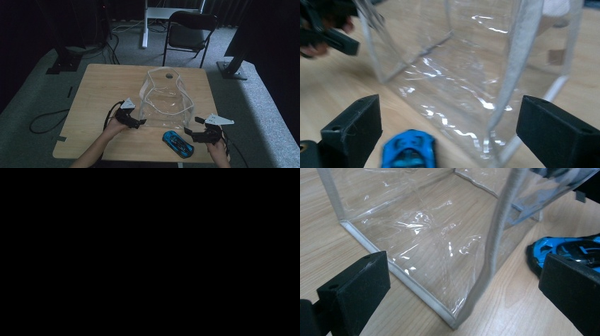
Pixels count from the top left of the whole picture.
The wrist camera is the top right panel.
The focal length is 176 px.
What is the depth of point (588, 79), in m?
0.267
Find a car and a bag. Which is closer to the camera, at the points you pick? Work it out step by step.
Car: pixel (410, 165), depth ≈ 19.6 cm
Bag: pixel (471, 69), depth ≈ 32.2 cm
Depths: 19.6 < 32.2
Closer to the camera: car
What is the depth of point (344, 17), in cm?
27.8
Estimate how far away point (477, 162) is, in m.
0.210
